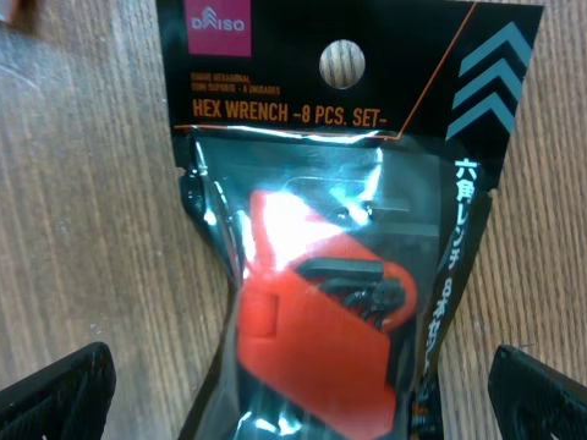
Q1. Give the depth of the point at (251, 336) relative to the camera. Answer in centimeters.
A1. 8.9 cm

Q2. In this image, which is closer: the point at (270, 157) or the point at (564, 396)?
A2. The point at (564, 396)

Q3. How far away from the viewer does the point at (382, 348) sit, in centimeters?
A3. 8.9 cm

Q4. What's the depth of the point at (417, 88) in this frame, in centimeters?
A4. 8.8 cm

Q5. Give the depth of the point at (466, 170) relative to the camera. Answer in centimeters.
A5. 9.2 cm

